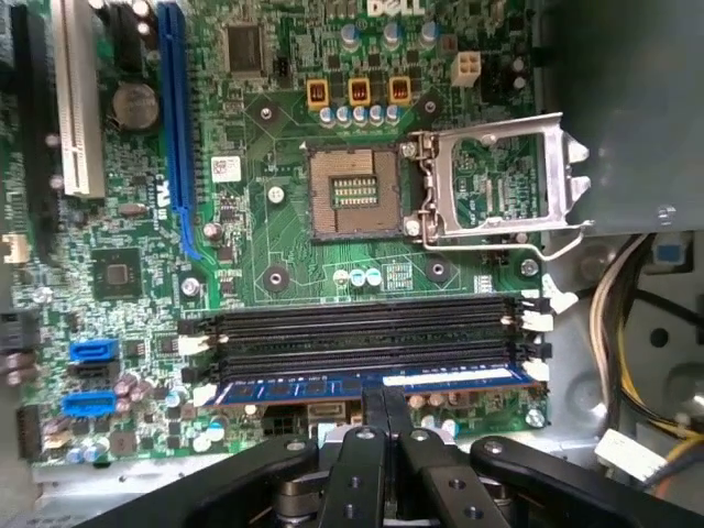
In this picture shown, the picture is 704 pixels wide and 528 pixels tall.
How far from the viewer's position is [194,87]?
0.642ft

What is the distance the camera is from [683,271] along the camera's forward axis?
0.714 feet

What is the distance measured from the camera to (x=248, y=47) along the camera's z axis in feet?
0.641

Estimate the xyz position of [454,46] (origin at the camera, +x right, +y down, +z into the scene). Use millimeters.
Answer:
(46, -100, 195)

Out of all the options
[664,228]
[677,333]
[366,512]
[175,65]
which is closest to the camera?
[366,512]

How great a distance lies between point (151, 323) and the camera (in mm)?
199

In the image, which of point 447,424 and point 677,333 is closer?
point 447,424

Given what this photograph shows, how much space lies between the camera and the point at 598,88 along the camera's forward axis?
168 mm

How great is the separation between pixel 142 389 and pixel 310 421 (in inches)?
3.04

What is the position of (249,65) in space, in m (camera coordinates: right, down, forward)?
(-0.047, -0.092, 0.196)

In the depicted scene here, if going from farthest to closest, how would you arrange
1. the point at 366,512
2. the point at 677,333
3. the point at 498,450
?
1. the point at 677,333
2. the point at 498,450
3. the point at 366,512

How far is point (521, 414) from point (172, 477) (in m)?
0.171

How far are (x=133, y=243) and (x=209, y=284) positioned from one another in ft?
0.128

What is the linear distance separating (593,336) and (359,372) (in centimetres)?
11.8

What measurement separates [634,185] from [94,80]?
22.2 centimetres

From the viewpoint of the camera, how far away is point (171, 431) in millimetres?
201

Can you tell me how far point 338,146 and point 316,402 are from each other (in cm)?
11.1

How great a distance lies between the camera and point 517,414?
0.208m

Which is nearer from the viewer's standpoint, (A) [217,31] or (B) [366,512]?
(B) [366,512]

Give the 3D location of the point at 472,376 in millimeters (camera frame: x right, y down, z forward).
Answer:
(51, 46, 186)

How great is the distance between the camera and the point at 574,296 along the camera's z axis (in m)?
0.206

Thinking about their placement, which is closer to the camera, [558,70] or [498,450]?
[498,450]

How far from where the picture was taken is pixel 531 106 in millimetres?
201
